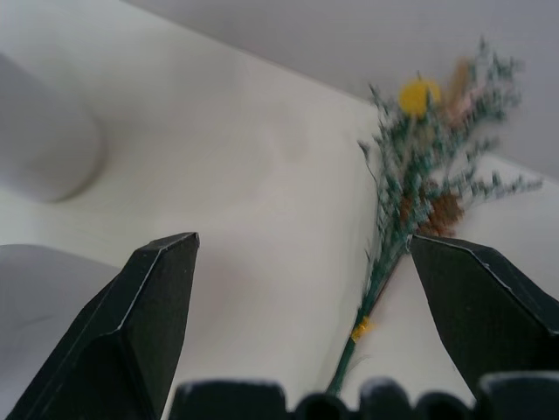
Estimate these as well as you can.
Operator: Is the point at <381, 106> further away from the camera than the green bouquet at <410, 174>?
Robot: yes
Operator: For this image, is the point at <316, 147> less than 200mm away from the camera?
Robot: no
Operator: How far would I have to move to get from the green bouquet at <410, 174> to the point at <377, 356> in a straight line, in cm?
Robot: About 12.7cm.
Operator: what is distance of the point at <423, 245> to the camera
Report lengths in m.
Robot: Maybe 0.099m.
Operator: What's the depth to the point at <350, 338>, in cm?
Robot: Estimated at 22.5cm.
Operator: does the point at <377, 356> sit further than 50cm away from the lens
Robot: no
